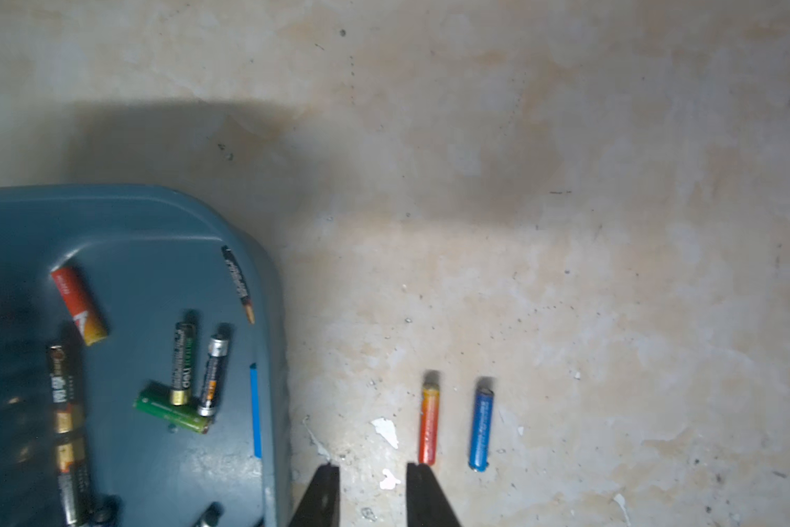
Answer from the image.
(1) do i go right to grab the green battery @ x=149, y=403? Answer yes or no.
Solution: no
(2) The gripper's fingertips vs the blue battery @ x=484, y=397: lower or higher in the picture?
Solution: lower
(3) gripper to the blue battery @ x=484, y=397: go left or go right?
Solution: right
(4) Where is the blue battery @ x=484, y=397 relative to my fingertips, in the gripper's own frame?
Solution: right by 70 millimetres, down by 51 millimetres and forward by 87 millimetres
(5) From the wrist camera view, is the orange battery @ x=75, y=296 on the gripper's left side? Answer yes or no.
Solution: yes
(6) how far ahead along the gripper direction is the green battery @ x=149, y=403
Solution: 87 millimetres
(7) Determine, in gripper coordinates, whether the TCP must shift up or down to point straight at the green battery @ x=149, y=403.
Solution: down
